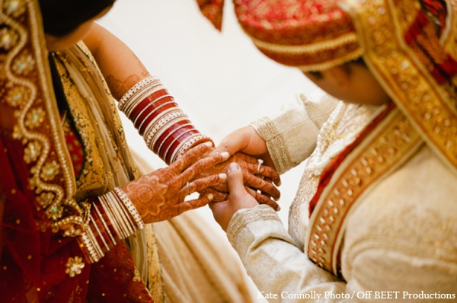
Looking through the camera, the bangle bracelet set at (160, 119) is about 1.163m away.
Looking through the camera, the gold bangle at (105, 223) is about 1.007m away.
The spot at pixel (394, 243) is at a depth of 0.846m.
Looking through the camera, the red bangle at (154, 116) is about 1.163m away.
